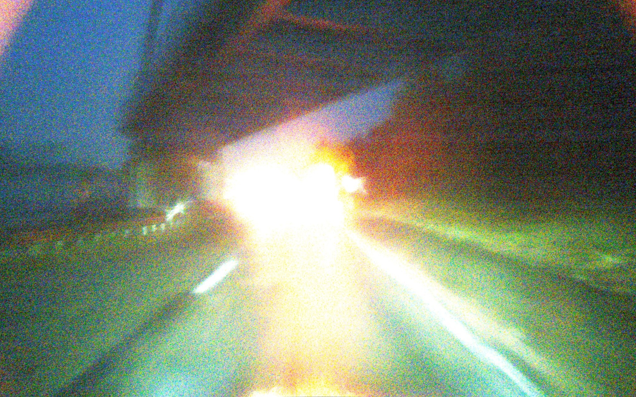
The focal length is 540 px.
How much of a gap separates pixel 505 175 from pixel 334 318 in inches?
828

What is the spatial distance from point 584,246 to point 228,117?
2271cm

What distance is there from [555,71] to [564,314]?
660 inches

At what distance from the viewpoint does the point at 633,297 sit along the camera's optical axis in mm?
7109

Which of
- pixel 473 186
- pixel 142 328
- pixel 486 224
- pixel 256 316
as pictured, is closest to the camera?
pixel 142 328

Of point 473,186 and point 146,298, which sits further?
point 473,186

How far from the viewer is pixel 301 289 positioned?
8.44 metres

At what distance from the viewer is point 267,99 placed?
2800 centimetres

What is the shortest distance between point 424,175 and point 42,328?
34622 mm

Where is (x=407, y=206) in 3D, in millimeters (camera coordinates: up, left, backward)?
(-463, -5508, -33089)

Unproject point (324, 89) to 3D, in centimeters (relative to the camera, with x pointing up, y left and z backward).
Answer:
(501, -31, -2571)

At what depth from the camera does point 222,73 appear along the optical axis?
66.3ft

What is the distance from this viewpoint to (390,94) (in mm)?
36656

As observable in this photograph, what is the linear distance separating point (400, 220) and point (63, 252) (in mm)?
17700

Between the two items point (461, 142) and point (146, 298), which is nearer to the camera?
point (146, 298)

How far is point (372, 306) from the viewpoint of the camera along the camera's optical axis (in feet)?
23.9

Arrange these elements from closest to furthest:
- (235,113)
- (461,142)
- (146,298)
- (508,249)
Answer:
1. (146,298)
2. (508,249)
3. (235,113)
4. (461,142)

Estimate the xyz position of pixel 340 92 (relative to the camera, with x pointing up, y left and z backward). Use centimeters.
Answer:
(462, -102, -2435)

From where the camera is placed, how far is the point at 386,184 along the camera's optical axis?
55.2 meters

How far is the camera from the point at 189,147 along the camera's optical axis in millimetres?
41918

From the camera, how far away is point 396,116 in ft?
122

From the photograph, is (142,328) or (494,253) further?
(494,253)

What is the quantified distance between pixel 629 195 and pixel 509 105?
11.5 metres
